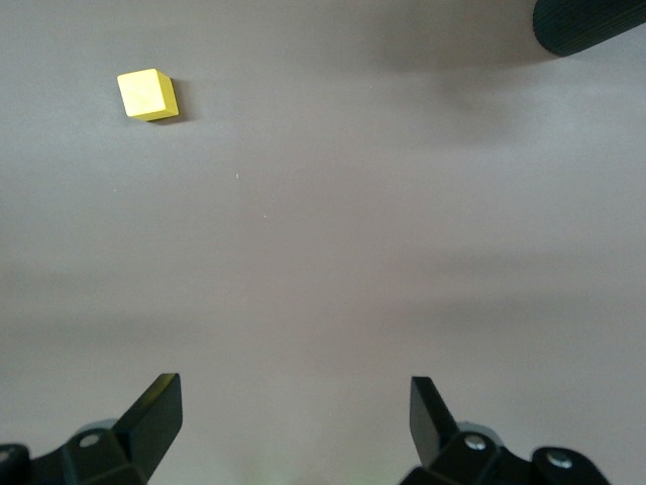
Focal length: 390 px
- How far does the spot at pixel [610, 397] lie from the point of view of this shot, in centimetres?
= 62.0
- Measure how far the spot at pixel [243, 135] and the spot at pixel [610, 397] are from each other. Answer in centimetres.
= 69.7
- what depth is the spot at pixel [202, 315] at
Answer in centimetres.
= 58.4
- The spot at pixel [45, 130] and the spot at pixel [246, 311]: distance, in centimetres?
= 37.2
- What's the depth to the spot at pixel [45, 130], in centimetres?
= 52.8
